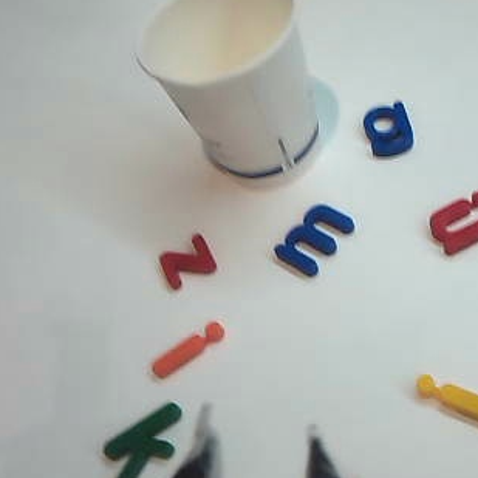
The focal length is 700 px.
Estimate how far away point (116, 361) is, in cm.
30.1
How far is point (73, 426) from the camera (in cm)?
28.7
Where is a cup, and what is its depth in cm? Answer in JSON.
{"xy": [231, 78], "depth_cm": 27.7}
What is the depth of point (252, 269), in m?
0.317
